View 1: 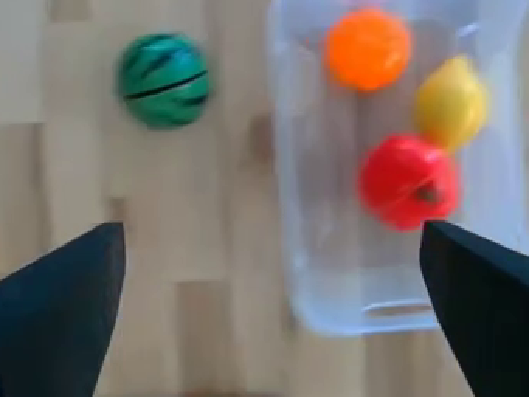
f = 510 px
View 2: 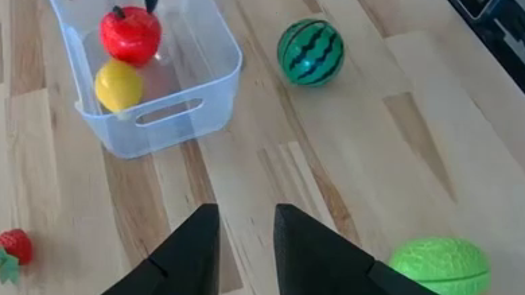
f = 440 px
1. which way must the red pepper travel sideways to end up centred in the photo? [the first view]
Left.
